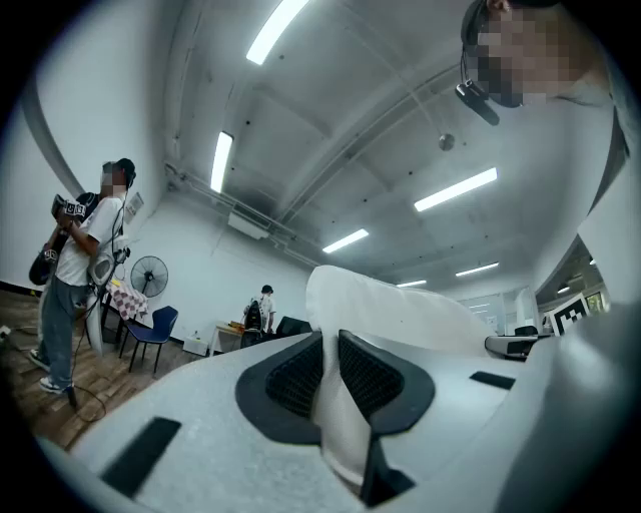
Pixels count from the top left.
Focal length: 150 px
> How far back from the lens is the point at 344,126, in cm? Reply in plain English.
The point at 344,126 has a depth from the camera of 168.1 cm.
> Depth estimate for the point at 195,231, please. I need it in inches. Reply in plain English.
The point at 195,231 appears at a camera distance of 112.3 in.
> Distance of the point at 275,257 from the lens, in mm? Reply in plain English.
The point at 275,257 appears at a camera distance of 3990 mm.
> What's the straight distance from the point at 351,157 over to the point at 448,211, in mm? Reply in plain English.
The distance from the point at 351,157 to the point at 448,211 is 2457 mm.
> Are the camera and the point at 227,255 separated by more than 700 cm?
No
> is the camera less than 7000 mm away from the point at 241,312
Yes
